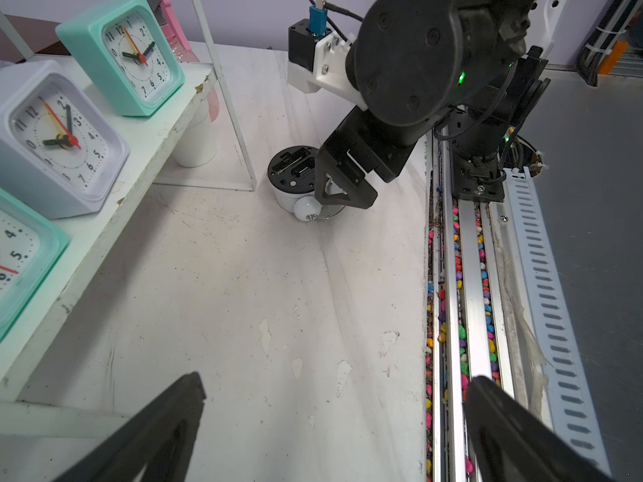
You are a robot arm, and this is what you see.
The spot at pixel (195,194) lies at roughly 412 millimetres from the camera.
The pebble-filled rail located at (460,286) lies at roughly 319 millimetres from the camera.
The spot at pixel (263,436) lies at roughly 250 millimetres from the camera.
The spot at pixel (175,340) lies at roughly 301 millimetres from the camera.
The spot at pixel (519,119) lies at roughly 329 millimetres from the camera.
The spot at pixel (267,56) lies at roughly 634 millimetres from the camera.
